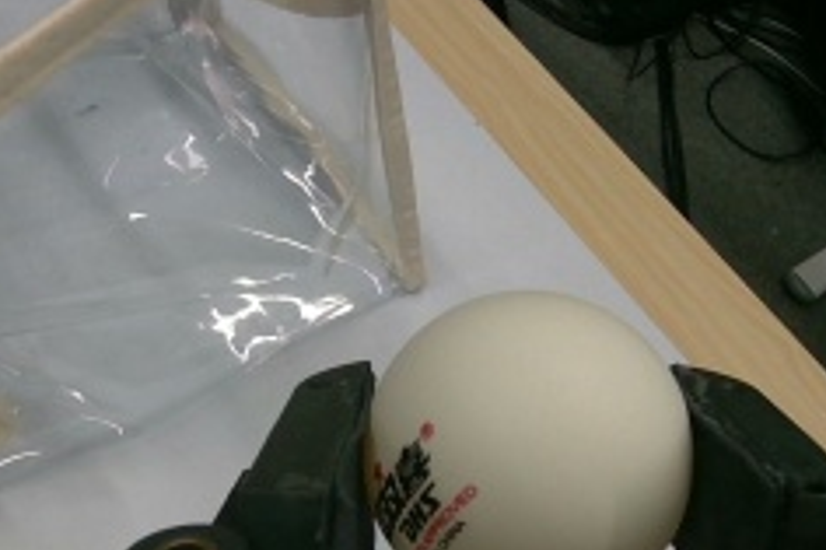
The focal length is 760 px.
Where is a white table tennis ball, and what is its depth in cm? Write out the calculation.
Position in the image: (526, 408)
Opposite edges: (372, 455), (687, 455)
Size in pixels = 687 - 372 = 315 px
Physical size ≈ 3.6 cm
Depth = focal length * physical size / size in pixels = 760 * 3.6 / 315 = 8.7 cm
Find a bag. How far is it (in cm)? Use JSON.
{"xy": [47, 211], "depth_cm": 34.5}
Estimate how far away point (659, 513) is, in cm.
8.4
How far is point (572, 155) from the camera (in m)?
0.48
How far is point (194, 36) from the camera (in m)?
0.42
